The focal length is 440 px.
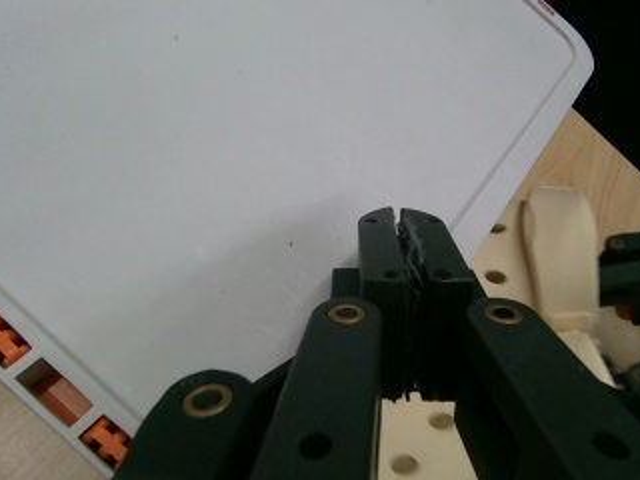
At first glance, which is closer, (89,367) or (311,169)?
(89,367)

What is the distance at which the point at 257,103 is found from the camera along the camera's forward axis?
0.12m

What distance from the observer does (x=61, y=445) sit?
216mm

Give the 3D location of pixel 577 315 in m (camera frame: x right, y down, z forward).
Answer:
(0.107, 0.031, 0.173)

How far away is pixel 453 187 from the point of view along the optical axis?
132mm

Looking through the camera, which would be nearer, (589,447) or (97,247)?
(589,447)

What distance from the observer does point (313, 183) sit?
0.12 m

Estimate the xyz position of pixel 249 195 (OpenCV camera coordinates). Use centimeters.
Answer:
(-1.8, -1.1, 11.1)

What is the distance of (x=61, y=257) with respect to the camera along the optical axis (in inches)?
3.59

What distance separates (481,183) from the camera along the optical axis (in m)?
0.14

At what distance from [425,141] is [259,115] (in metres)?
0.05

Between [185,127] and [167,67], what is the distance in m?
0.02

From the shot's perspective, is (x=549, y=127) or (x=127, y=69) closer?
(x=127, y=69)

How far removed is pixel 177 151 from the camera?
11.0 centimetres

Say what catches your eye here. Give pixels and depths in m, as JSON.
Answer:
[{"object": "white lid", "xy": [179, 151], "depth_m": 0.110}]

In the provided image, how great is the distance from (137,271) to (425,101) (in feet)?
0.34

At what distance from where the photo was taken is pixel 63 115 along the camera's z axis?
0.10 meters
